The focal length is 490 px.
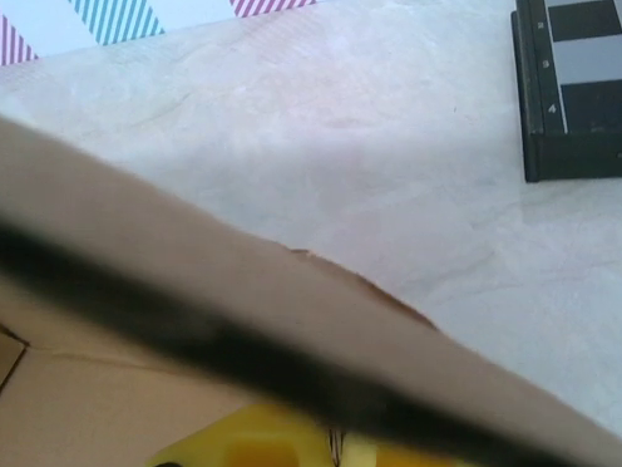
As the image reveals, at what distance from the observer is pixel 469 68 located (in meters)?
0.369

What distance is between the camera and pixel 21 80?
0.576 m

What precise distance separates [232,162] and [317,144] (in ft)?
0.226

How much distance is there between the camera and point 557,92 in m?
0.276

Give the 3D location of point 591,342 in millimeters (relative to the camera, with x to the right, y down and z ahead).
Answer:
(135, 52, 232)

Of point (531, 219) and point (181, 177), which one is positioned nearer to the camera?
point (531, 219)

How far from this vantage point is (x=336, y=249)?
308mm

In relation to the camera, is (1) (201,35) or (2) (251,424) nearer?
(2) (251,424)

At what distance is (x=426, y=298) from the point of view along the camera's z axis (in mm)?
271

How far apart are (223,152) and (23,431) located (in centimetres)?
22.9

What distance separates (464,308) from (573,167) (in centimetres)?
10.5

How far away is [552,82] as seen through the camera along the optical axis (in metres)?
0.281

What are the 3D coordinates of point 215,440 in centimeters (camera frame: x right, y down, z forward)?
(-1.3, 2.9, 6.9)

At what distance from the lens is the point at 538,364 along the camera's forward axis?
233 mm

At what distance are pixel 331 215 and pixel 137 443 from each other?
6.85 inches

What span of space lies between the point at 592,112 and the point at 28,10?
0.574 m

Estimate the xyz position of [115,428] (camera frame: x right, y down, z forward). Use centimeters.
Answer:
(-10.9, 10.9, 27.9)

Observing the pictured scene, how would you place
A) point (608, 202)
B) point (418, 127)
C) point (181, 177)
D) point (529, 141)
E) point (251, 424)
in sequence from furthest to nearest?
point (181, 177) → point (418, 127) → point (529, 141) → point (608, 202) → point (251, 424)

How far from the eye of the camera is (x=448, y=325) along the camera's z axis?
0.258 meters

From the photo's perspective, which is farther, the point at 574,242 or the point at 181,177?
the point at 181,177

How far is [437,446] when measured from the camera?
0.228 ft

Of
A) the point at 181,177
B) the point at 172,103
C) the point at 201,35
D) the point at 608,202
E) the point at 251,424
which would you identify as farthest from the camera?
the point at 201,35

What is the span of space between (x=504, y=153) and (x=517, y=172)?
18mm
